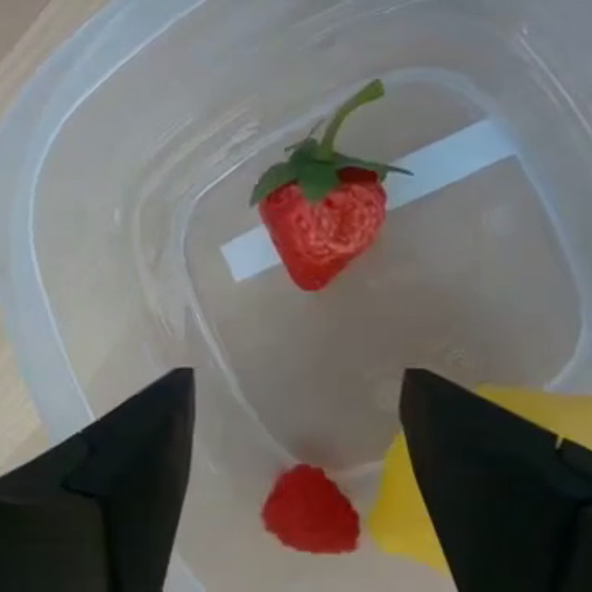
**Question:** What vertical direction in the picture is the strawberry located at (x=319, y=222) from the raspberry located at (x=309, y=508), up or down?
**Answer:** Up.

**Question:** To keep away from the raspberry located at (x=309, y=508), should the gripper head left or head right?
**Answer:** Left.

